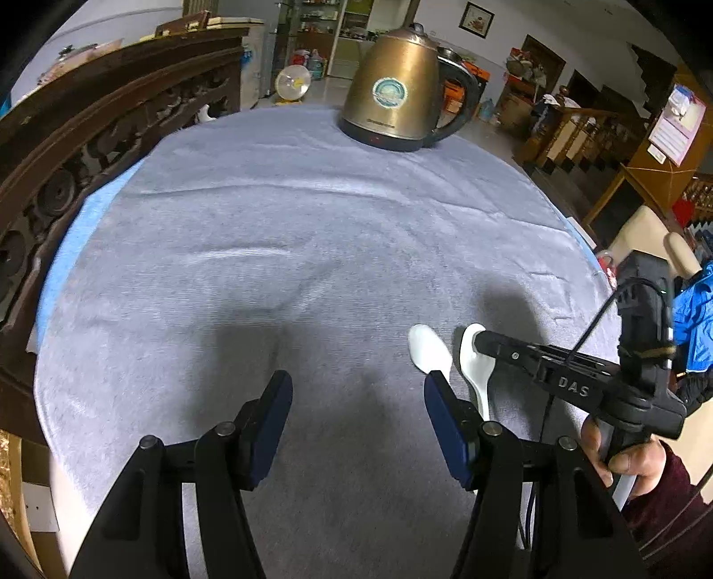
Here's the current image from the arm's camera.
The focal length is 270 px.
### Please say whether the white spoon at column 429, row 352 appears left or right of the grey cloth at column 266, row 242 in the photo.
Right.

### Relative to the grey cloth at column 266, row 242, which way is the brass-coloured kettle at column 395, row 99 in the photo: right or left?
Right.

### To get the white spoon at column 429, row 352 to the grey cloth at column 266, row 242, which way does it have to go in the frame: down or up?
Up.

